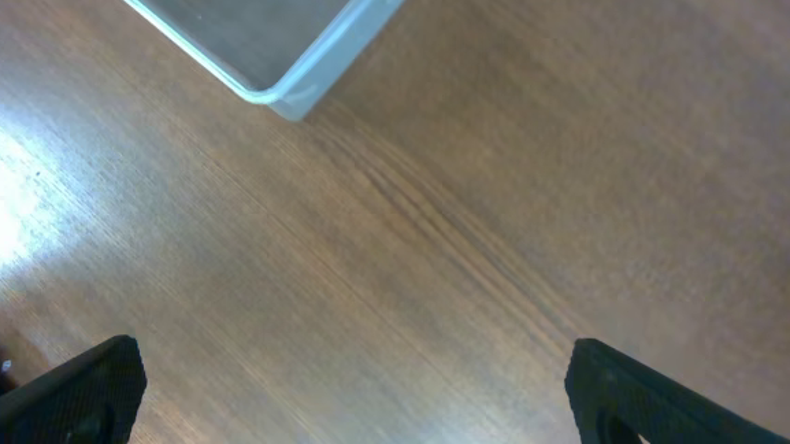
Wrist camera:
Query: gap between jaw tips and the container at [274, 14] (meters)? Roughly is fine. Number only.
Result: 0.34
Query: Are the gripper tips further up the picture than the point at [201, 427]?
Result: yes
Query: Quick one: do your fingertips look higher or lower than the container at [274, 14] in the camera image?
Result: lower
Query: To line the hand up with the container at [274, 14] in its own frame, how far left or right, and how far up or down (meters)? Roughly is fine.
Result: left 0.07 and up 0.06
